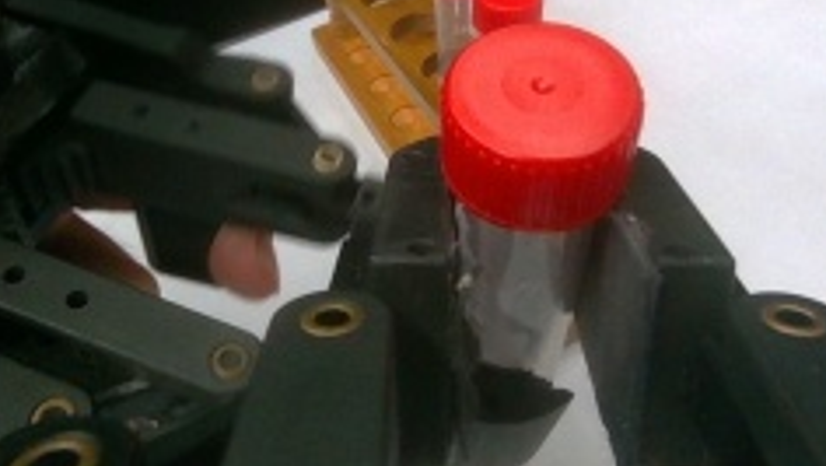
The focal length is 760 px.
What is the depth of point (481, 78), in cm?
6.8
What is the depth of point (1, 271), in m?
0.106
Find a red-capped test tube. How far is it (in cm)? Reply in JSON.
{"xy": [540, 99], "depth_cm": 6.6}
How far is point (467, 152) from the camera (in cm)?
6.5
